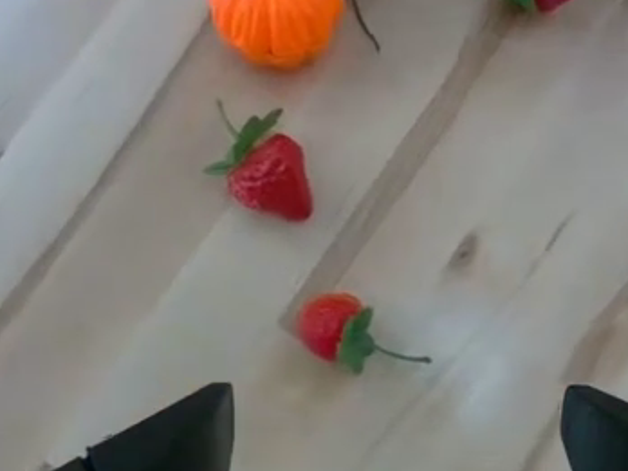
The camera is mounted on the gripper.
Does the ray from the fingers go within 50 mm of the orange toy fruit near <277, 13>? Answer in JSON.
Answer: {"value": false}
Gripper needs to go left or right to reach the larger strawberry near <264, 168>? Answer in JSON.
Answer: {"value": "left"}
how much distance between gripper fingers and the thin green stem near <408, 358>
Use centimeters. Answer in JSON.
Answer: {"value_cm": 12.6}
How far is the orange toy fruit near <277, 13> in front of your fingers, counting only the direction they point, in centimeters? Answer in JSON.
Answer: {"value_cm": 14.1}
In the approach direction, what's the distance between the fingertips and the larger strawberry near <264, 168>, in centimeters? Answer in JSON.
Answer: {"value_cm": 12.2}
